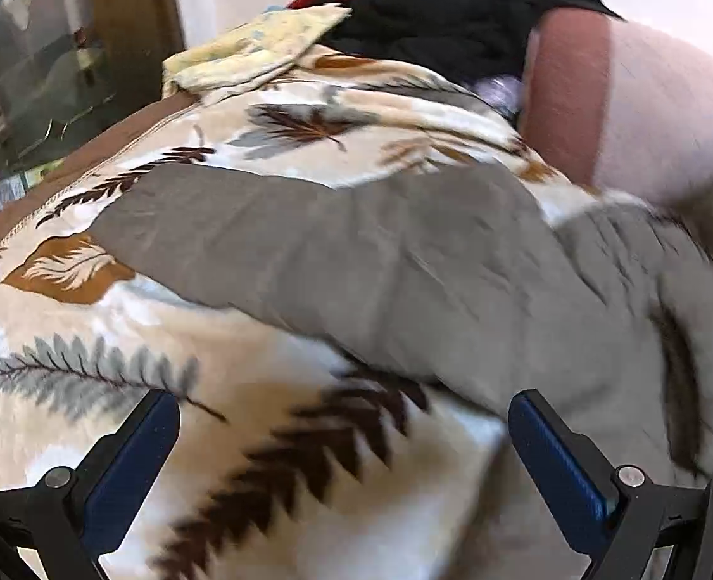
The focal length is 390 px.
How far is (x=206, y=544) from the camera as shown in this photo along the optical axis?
0.15 metres

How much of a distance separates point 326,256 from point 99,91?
33.57 inches

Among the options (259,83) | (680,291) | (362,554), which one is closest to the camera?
(362,554)

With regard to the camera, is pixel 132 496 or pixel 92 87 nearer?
pixel 132 496

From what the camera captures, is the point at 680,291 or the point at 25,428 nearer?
the point at 25,428

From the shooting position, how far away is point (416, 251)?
22.4cm

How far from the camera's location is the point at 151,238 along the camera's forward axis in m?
0.28

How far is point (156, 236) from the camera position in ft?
0.92

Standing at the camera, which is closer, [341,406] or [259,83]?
[341,406]

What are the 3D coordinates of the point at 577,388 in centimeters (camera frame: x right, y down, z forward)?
(11.0, 5.0, 16.8)

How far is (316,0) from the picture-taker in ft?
1.87

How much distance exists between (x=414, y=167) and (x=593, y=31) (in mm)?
330

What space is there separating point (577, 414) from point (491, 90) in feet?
1.45

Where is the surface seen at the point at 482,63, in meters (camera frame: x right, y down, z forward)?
(0.178, -0.314, 0.458)

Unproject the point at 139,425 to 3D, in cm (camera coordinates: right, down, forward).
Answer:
(-5.4, 3.4, 8.3)

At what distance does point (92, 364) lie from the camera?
22.2cm

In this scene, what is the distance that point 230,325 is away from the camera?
22.9cm

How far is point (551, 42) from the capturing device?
0.39m

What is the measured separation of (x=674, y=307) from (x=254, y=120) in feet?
1.55

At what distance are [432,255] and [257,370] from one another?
11.8 centimetres

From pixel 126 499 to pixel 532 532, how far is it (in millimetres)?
161

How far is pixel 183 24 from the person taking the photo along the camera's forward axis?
0.76 meters

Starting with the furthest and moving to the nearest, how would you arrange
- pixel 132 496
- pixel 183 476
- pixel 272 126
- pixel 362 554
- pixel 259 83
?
pixel 259 83, pixel 272 126, pixel 183 476, pixel 362 554, pixel 132 496
